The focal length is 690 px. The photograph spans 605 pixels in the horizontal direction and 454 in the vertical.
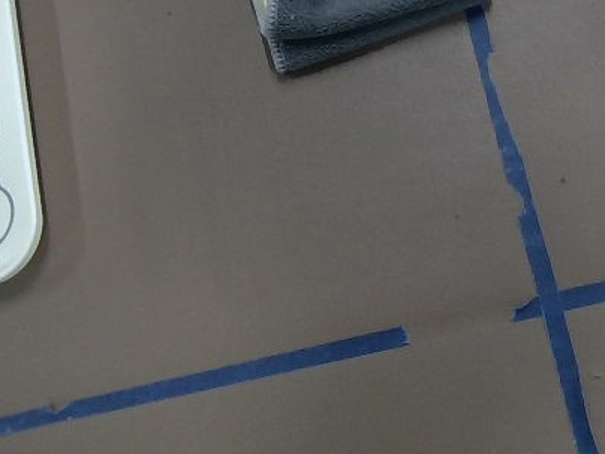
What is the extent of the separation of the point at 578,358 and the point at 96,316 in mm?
252

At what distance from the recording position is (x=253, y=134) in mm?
380

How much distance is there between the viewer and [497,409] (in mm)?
326

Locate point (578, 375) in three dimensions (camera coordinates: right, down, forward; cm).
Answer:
(13.0, 7.0, 31.8)

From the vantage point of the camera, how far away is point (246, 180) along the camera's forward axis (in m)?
0.377

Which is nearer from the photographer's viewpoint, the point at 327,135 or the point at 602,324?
the point at 602,324

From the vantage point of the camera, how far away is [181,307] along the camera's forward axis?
376 millimetres

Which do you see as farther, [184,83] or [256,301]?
[184,83]

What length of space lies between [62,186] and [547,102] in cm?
27.1

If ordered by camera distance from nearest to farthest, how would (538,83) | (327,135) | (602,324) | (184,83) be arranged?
(602,324) → (538,83) → (327,135) → (184,83)

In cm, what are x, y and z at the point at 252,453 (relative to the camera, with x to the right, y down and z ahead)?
(-2.5, 11.4, 35.5)

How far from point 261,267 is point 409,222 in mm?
81

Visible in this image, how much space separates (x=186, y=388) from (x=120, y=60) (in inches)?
7.47

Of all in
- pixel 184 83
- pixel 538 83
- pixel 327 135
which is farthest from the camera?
pixel 184 83

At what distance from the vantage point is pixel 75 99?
0.413m

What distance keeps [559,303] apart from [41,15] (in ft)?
1.115

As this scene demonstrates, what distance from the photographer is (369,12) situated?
0.356m

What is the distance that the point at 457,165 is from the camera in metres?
0.348

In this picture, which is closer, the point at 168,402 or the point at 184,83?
the point at 168,402

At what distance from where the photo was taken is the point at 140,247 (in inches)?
15.28

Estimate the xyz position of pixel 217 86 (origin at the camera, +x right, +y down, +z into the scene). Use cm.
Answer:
(-4.7, -7.9, 39.0)

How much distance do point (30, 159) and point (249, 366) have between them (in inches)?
6.75

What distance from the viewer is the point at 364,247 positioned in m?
0.355
